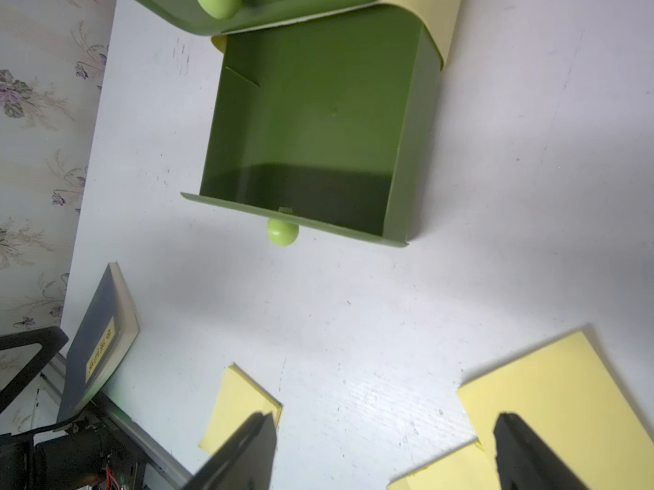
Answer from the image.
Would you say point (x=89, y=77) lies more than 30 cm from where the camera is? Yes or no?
yes
